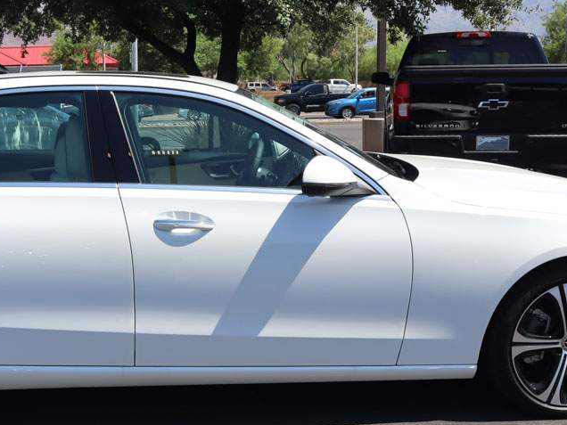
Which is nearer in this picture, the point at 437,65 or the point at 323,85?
the point at 437,65

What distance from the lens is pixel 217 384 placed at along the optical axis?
16.1 ft

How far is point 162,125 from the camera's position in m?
4.58

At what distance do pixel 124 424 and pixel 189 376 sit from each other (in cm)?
48

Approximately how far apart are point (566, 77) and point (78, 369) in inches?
296

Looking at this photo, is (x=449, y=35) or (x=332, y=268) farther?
(x=449, y=35)

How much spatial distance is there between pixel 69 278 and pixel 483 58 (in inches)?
387

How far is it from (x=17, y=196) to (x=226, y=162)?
0.94 meters

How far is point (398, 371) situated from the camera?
4.61 m

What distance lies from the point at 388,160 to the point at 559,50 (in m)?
68.6

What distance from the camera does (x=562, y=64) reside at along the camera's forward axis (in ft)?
34.3

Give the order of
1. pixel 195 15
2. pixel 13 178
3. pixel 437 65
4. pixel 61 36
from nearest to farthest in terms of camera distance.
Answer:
pixel 13 178 → pixel 437 65 → pixel 195 15 → pixel 61 36

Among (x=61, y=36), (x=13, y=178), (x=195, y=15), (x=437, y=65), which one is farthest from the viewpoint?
(x=61, y=36)

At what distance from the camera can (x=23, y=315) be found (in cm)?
429

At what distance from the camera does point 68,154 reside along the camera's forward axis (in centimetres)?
445

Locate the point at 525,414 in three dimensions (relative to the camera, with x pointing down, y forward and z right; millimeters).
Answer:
(932, 4815, 1106)

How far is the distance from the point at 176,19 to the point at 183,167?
40.2 ft

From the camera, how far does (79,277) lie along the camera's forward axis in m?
4.29

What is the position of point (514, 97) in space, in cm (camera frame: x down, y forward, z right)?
(-117, 1069, 234)

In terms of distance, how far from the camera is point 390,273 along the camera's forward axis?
177 inches

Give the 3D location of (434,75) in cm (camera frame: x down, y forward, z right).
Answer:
(-142, 1079, 155)

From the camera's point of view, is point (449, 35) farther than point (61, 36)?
No

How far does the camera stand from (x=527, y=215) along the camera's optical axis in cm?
465
